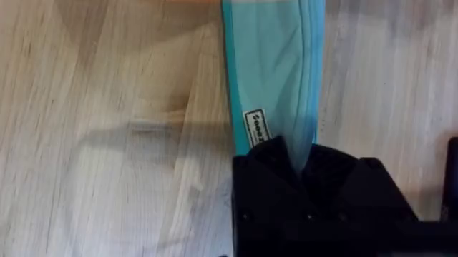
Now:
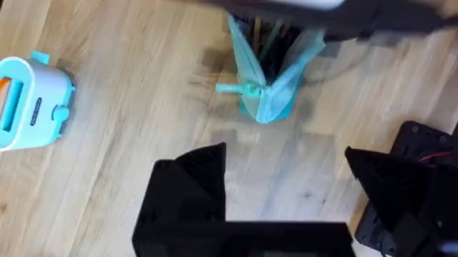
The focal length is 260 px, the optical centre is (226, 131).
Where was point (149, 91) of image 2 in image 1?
[56, 160]
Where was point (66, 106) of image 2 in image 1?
out of view
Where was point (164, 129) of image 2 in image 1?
[95, 227]
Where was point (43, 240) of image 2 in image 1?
out of view
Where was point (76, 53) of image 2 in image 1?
out of view
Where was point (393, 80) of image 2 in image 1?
[424, 87]
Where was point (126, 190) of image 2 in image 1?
out of view
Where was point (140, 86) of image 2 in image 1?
[36, 155]
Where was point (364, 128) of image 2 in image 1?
[407, 158]
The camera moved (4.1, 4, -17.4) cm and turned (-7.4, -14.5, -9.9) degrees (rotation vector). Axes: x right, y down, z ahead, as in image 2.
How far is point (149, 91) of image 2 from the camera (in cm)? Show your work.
Same point in image 1: (56, 160)
Lens distortion: small
Corrected for the turn = (56, 160) rotated by (7.4, 14.5, 9.9) degrees = (138, 104)
Parallax in y = 104 - 91 = 13 px
Pixels from centre = 104 - 131 = -27 px
Depth = (focal length · move down - pixels from centre · move ahead) / parallax = (260 · 4 - (-27) · (-17.4)) / 13 = (1040 - 469.8) / 13 = 570.2 / 13 = 43.9 cm
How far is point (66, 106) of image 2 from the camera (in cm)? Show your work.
Same point in image 1: out of view, so can't triangulate
Depth ≈ 44.6 cm
